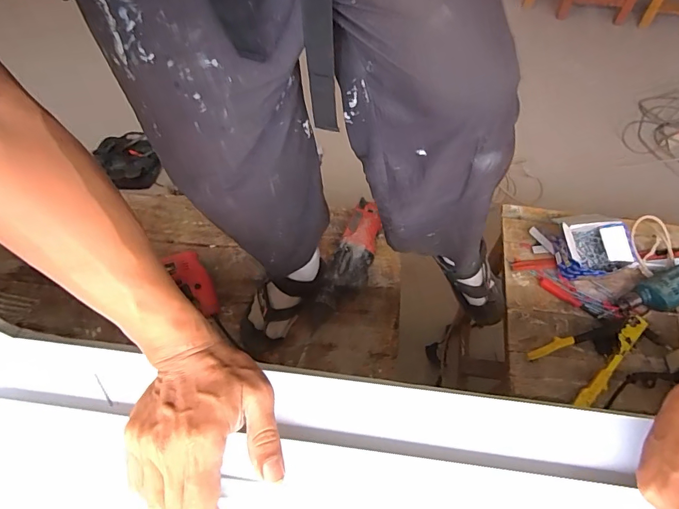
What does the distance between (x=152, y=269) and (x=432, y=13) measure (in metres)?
0.316

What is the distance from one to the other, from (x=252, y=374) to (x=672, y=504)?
294mm

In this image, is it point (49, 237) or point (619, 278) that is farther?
point (619, 278)

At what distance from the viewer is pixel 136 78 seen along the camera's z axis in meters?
0.468

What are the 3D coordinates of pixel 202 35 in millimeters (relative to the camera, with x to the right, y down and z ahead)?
(-146, -235, 447)

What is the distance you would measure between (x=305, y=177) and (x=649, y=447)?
21.30 inches

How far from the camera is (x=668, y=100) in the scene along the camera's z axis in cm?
209.4

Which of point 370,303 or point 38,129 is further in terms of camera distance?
point 370,303

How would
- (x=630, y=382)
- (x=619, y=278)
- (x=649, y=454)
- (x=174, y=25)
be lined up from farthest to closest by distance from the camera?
(x=619, y=278)
(x=630, y=382)
(x=174, y=25)
(x=649, y=454)

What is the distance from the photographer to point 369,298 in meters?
0.949

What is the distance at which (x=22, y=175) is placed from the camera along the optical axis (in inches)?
10.77

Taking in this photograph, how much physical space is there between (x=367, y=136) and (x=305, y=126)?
0.373 feet

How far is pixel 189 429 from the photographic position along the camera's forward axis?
292mm

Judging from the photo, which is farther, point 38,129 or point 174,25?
point 174,25

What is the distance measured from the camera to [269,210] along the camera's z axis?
2.177ft

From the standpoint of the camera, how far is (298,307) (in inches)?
36.09

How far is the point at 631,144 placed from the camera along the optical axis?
6.738ft

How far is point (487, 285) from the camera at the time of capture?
85.2 centimetres

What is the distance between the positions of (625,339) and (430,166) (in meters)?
0.625

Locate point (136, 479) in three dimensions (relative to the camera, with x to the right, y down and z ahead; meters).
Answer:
(-0.148, 0.165, 0.308)

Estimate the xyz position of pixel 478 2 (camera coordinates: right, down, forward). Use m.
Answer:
(0.121, -0.219, 0.354)

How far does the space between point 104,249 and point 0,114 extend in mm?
104

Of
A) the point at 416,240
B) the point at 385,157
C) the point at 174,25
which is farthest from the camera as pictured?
the point at 416,240
